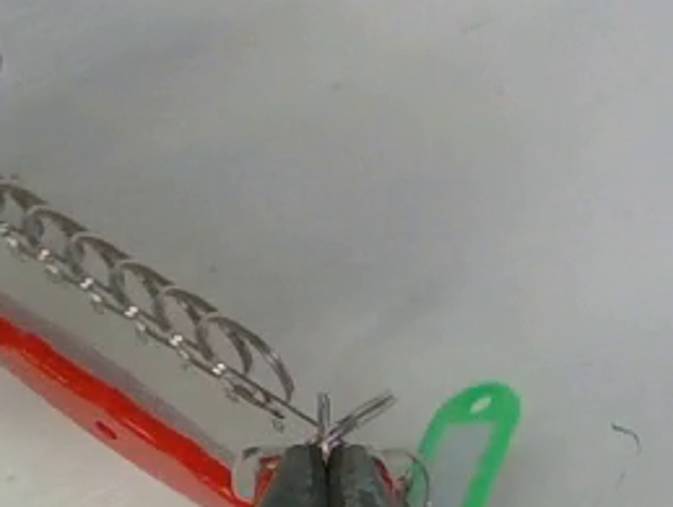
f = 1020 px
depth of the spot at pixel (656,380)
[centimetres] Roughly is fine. 28 centimetres
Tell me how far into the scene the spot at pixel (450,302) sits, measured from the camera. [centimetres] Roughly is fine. 27 centimetres
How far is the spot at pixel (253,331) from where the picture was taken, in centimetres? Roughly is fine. 26 centimetres
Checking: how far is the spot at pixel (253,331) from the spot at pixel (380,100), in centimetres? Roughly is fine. 8 centimetres
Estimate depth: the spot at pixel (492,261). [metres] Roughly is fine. 0.28 metres
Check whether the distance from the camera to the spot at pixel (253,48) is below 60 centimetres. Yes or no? Yes
